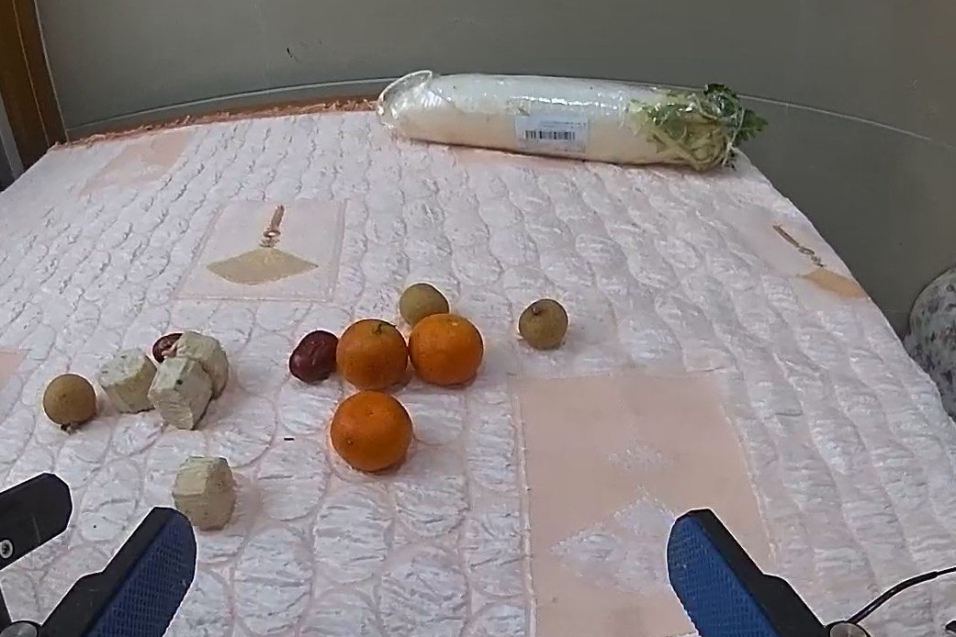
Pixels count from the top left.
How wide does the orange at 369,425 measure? 3.3cm
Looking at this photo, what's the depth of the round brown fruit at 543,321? 27.1cm
